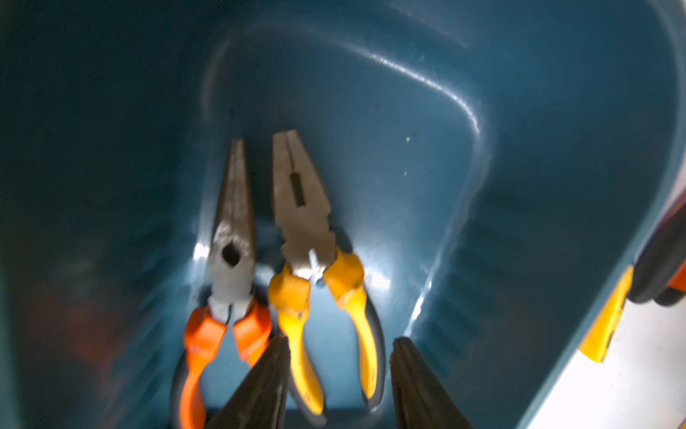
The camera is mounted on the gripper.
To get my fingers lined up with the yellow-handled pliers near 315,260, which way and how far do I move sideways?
left 12mm
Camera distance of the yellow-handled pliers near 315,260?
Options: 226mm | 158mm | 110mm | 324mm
110mm
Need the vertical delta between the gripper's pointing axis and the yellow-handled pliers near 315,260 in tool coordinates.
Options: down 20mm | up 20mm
up 20mm
